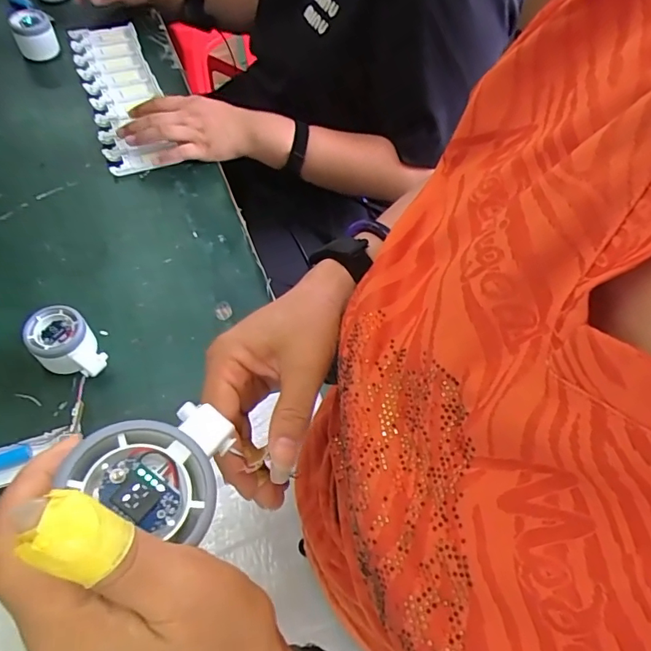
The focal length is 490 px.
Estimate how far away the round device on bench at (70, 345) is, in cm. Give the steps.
Edge pixels: (48, 306), (93, 377)
Physical size ≈ 8.9 cm
Size in the image = sqrt((93 - 48)^2 + (377 - 306)^2) = 84 px
Depth = focal length * physical size / size in the image = 490 * 8.9 / 84 = 51.9 cm
